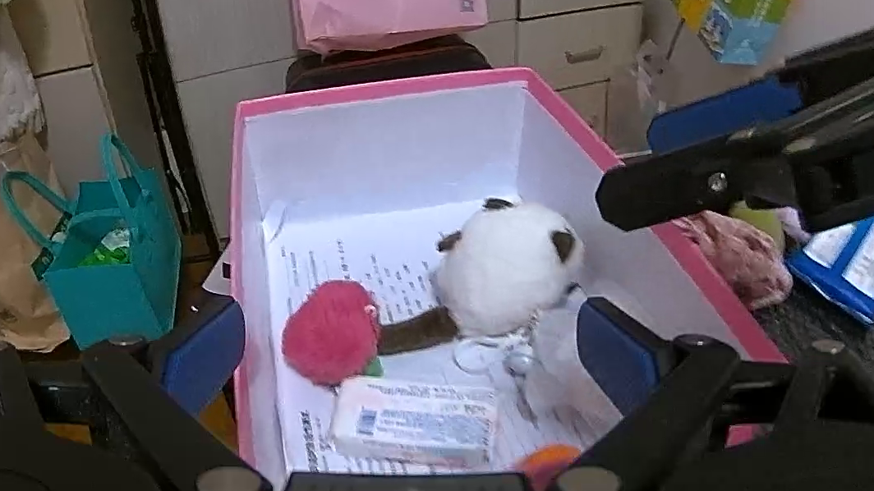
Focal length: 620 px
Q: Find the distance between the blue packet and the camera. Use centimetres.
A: 35.6 cm
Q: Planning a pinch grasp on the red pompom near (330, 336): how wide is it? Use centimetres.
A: 5.6 cm
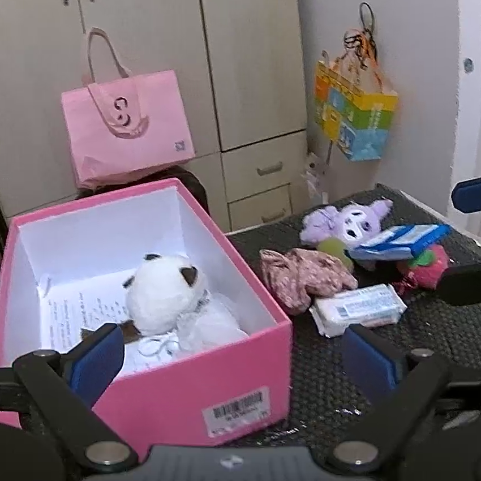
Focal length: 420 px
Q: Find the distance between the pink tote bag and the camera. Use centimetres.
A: 104.6 cm
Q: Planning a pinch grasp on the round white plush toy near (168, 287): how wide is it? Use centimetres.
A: 8.0 cm
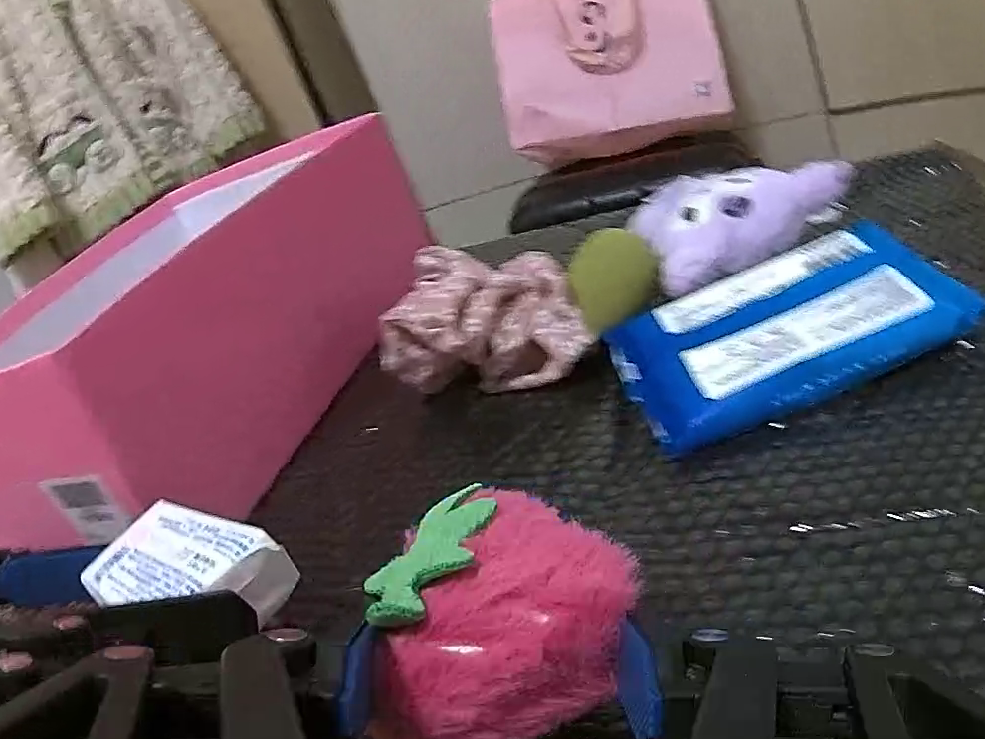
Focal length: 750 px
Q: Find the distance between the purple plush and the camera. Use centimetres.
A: 30.3 cm
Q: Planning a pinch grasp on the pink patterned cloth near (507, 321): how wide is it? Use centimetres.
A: 5.4 cm
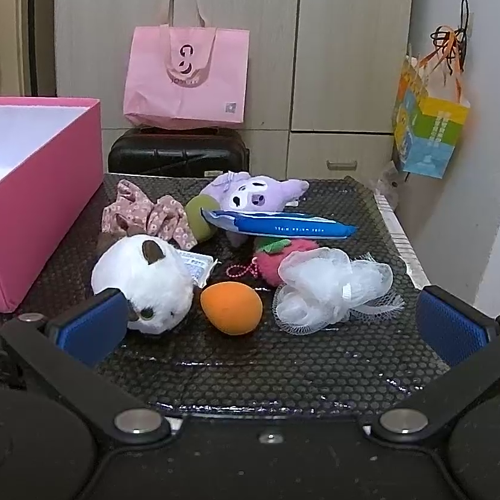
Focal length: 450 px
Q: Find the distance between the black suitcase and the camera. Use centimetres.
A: 108.5 cm
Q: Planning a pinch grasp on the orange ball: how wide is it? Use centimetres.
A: 4.4 cm
